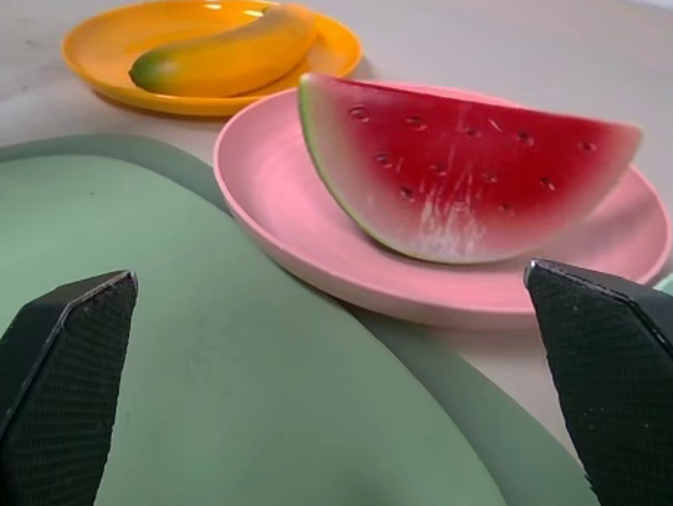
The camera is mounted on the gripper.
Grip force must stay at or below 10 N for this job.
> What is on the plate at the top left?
a toy banana
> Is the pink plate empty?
No, the pink plate has something on it.
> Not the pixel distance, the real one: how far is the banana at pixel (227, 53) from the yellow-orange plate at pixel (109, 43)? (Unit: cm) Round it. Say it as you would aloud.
Twelve centimetres
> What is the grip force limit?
The grip force limit is 10 N.
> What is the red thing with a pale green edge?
It is a toy watermelon wedge.
